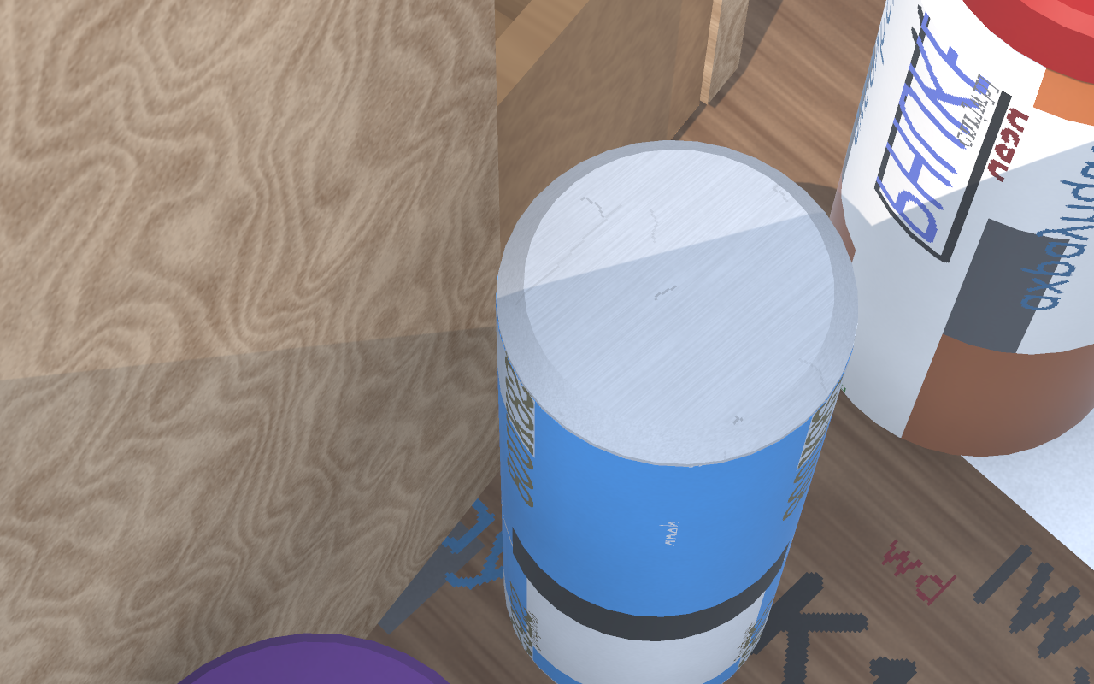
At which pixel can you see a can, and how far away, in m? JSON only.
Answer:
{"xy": [662, 406], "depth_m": 0.305}

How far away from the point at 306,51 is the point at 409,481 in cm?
15.1

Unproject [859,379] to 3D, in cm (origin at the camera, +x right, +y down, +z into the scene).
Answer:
(6.3, 0.7, 43.5)

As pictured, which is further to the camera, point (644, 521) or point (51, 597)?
point (644, 521)

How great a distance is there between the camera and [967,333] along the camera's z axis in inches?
15.51

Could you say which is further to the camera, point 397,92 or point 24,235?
point 397,92

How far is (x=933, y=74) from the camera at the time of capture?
0.341 metres

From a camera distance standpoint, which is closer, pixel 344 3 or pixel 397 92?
pixel 344 3

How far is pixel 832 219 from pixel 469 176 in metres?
0.117

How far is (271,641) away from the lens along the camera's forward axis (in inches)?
12.92

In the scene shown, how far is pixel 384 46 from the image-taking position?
0.273 meters

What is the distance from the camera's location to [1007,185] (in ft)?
1.141

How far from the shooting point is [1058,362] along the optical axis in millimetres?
401

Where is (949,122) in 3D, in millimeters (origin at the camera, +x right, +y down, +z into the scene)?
(64, -35, 345)

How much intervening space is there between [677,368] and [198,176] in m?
0.086

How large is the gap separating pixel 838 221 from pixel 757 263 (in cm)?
10.4

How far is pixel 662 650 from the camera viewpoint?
384 mm

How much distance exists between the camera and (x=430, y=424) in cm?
38.4
